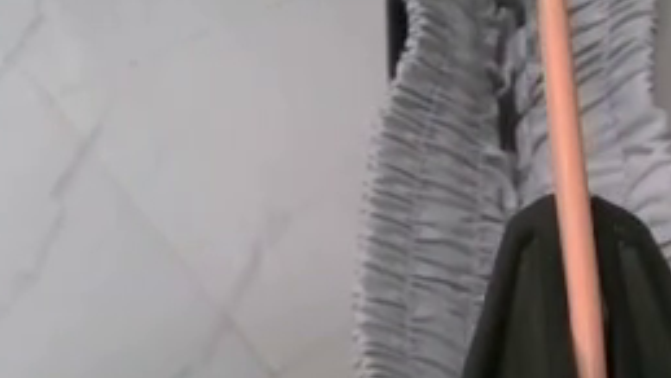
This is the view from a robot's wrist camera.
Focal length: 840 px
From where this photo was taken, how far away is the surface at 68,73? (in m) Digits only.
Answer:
1.817
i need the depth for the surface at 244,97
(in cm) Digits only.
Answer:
174.9
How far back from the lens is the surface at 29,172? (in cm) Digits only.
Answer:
163.7
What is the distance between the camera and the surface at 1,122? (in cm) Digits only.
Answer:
173.0
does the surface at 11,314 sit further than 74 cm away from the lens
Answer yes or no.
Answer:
yes
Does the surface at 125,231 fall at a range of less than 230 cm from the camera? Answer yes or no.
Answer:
yes
